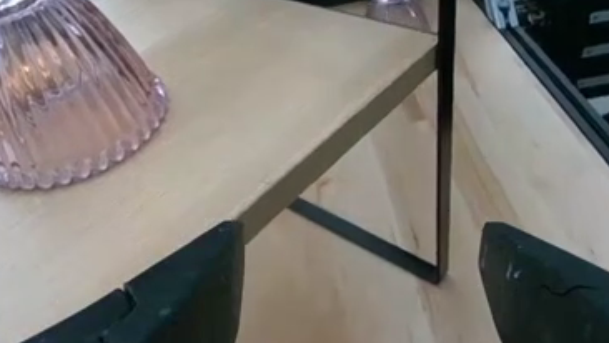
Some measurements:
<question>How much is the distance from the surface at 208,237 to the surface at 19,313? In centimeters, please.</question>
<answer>6.2 centimeters.</answer>
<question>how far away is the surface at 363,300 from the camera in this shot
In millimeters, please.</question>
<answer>290 millimeters.</answer>
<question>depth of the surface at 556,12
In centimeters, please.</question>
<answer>58.3 centimeters.</answer>
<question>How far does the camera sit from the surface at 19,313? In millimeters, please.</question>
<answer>127 millimeters.</answer>
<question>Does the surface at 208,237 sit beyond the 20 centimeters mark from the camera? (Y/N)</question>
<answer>N.</answer>
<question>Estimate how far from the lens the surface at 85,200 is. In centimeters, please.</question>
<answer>15.7 centimeters.</answer>
